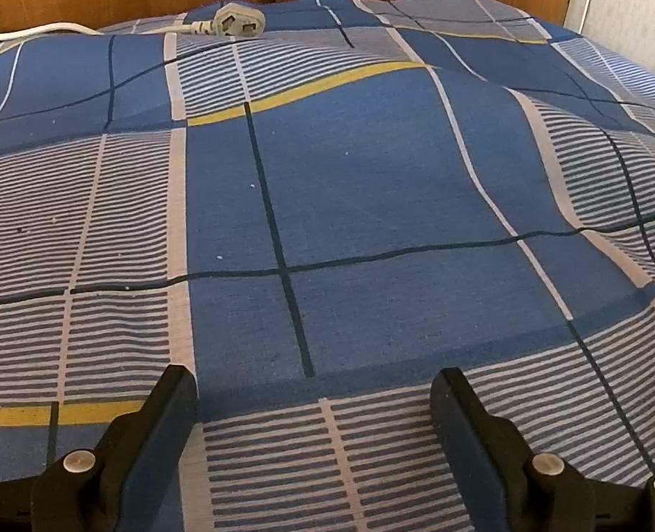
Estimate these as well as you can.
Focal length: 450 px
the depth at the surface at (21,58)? 25.2cm
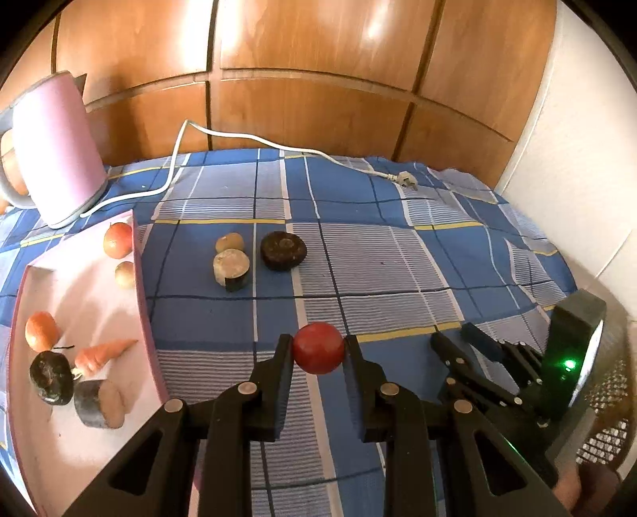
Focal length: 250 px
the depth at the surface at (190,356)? 16.3cm
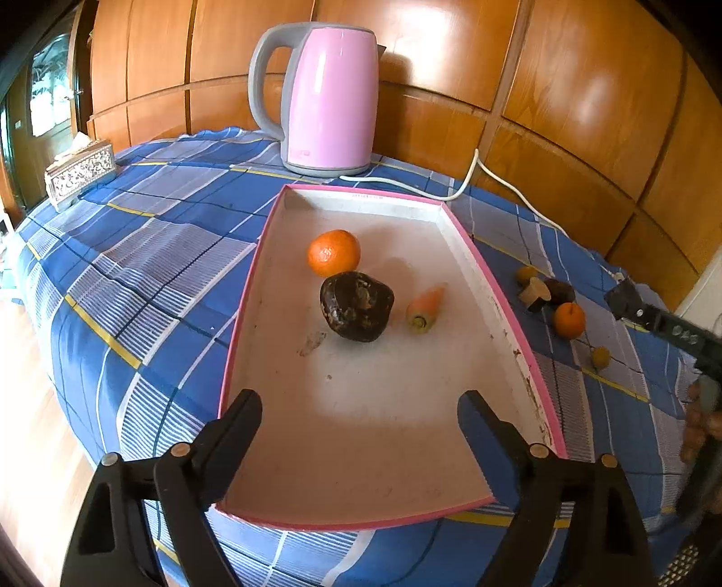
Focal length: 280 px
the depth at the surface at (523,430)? 15.4cm
